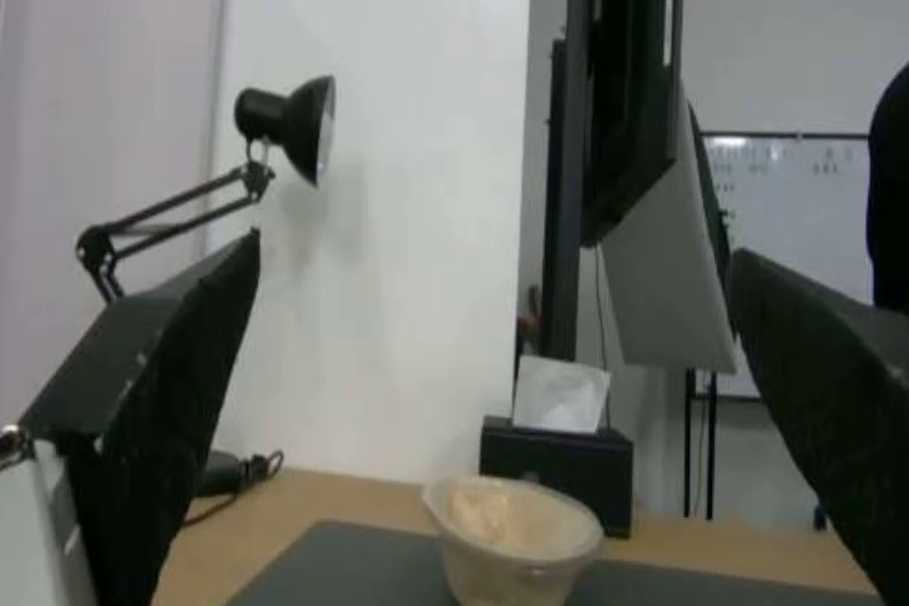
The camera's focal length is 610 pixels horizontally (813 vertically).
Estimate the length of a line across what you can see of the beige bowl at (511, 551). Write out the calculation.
True size: about 14.3 cm
Edge pixels: (424, 500), (570, 587)
Size in pixels = sqrt((570 - 424)^2 + (587 - 500)^2) = 170 px
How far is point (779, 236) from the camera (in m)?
2.704
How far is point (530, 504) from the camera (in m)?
0.618
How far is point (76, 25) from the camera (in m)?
1.052
